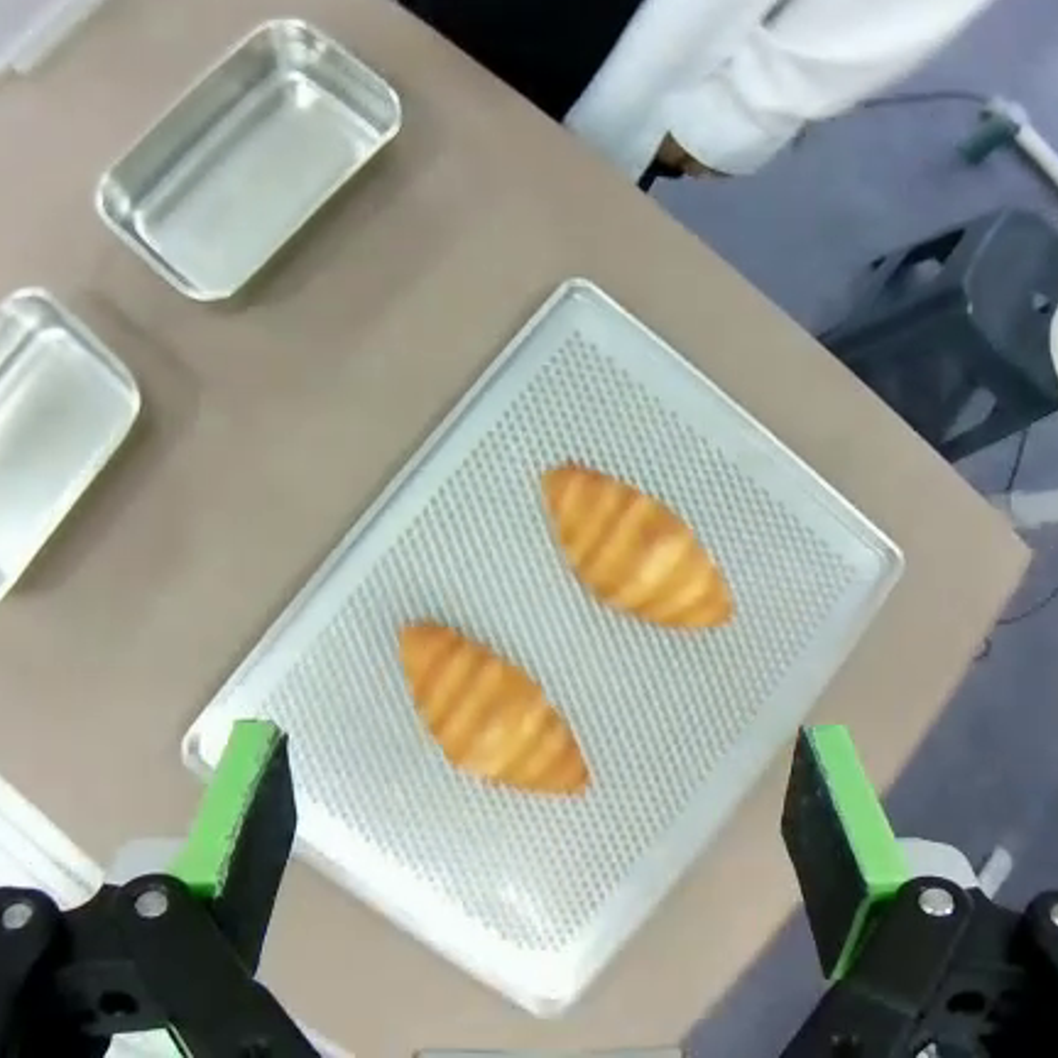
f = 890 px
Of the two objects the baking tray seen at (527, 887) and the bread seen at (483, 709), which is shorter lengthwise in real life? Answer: the bread
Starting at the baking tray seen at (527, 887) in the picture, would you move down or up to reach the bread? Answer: up
